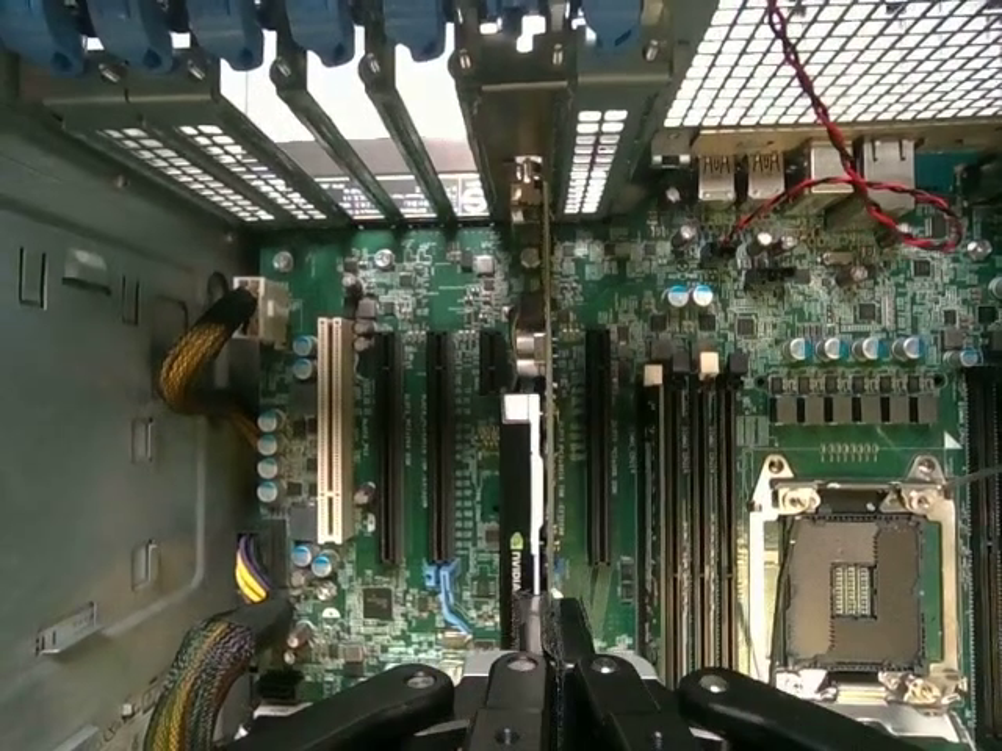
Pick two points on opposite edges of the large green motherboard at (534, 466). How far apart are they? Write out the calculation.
Actual span ≈ 27.2 cm
Endpoints: (282, 466), (988, 466)
Span in pixels = 988 - 282 = 706 px
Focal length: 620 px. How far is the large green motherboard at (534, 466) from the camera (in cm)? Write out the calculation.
Distance from the camera = focal length · actual span / span in pixels = 620 · 27.2 / 706 = 23.9 cm
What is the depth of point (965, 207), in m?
0.233
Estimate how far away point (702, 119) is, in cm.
19.8
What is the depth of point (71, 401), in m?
0.160
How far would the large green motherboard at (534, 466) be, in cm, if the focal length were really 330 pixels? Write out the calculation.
Distance from the camera = focal length · actual span / span in pixels = 330 · 27.2 / 706 = 12.7 cm
